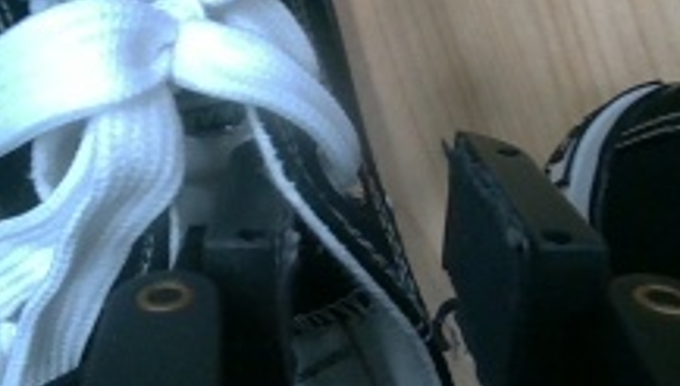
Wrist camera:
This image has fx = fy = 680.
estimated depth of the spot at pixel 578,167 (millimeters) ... 145
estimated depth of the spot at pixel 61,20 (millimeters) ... 74
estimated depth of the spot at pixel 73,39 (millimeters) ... 74
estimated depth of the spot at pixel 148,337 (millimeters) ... 66
